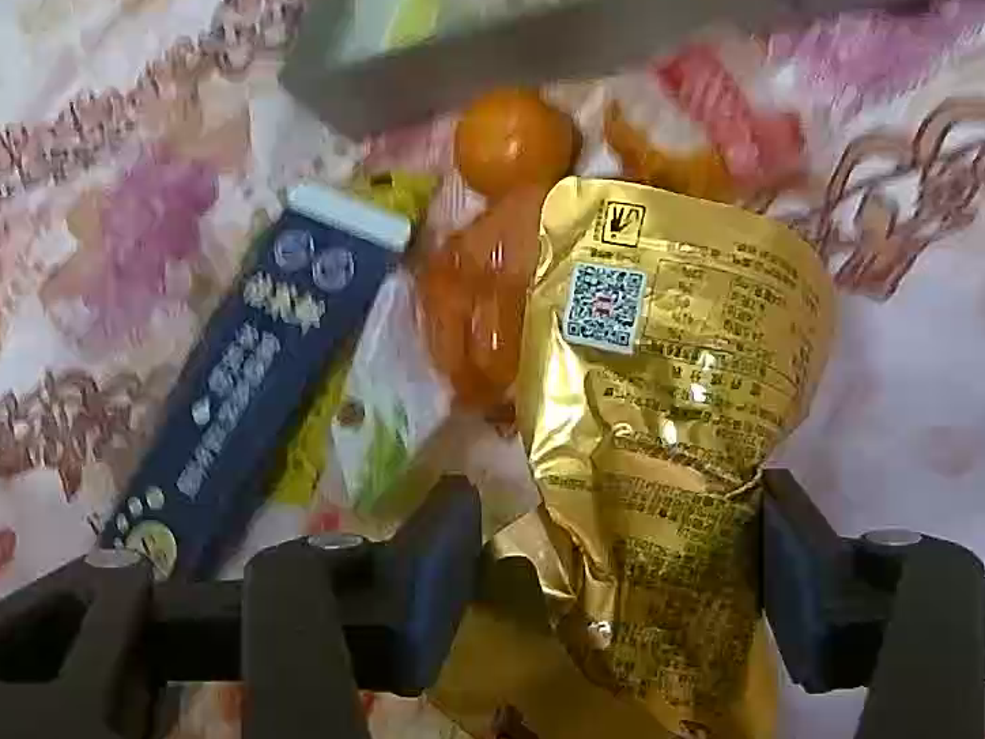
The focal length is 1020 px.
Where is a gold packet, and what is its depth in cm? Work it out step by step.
Location: (674, 345)
Edges: (623, 697), (696, 200)
Size in the image = sqrt((696 - 623)^2 + (697 - 200)^2) = 502 px
Actual size: about 7.0 cm
Distance from the camera = focal length * actual size / size in the image = 1020 * 7.0 / 502 = 14.2 cm
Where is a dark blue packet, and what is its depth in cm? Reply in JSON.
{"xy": [312, 276], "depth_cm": 28.0}
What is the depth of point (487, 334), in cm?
24.0
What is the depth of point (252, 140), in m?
0.358
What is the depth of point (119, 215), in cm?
37.2
